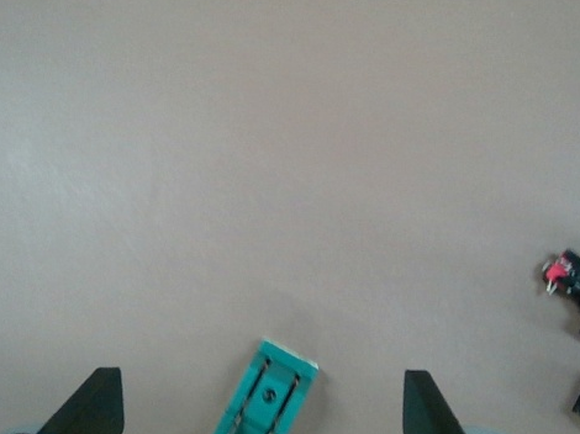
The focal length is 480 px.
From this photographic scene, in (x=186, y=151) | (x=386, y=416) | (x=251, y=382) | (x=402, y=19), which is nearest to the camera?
(x=251, y=382)

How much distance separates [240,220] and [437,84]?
0.675 ft

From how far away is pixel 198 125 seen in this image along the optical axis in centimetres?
40.0

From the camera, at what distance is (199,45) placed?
1.384 ft

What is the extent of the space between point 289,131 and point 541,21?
252mm

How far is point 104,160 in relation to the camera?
0.392 meters

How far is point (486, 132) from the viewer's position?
0.397m

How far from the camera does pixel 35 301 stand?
1.184 ft

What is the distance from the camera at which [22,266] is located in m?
0.368

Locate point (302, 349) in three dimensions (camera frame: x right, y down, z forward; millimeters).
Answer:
(9, 97, 350)

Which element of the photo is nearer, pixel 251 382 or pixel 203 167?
pixel 251 382

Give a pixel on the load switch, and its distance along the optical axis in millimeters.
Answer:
[253,430], 300 millimeters

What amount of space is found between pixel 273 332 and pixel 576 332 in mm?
226

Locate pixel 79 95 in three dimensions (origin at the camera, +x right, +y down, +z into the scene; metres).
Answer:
(-0.181, -0.104, 0.409)

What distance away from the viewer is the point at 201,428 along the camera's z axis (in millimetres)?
336

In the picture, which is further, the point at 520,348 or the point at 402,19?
the point at 402,19

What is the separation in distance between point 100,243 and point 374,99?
0.830 ft

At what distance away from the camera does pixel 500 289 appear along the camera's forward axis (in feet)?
1.184
